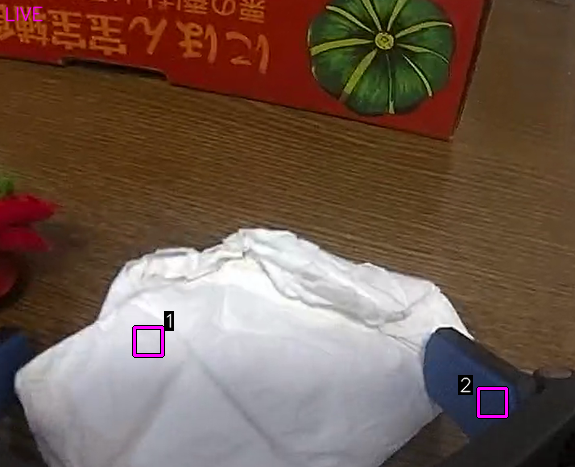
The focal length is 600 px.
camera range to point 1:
11.9 centimetres
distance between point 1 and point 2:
6.8 centimetres
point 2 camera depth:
10.1 centimetres
